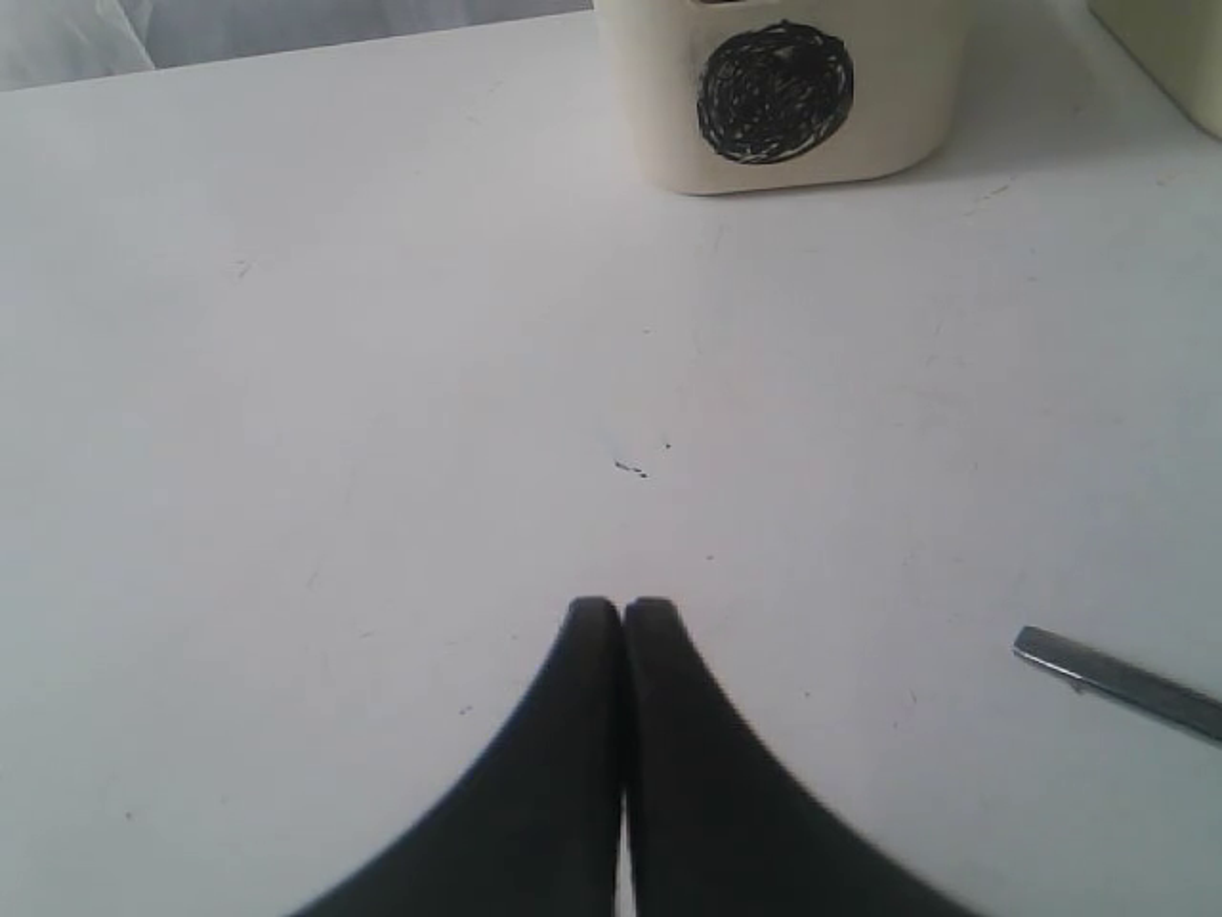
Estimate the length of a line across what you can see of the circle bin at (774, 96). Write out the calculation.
Real size ≈ 12.9 cm
Edges: (621, 97), (953, 97)
Apparent size = 953 - 621 = 332 px
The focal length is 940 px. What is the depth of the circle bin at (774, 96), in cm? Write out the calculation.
Distance = focal length × real size / apparent size = 940 × 12.9 / 332 = 36.5 cm
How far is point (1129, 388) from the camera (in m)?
0.290
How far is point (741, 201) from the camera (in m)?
0.413
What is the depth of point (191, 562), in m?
0.294
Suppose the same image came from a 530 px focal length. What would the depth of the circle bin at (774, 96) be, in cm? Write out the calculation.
Distance = focal length × real size / apparent size = 530 × 12.9 / 332 = 20.6 cm
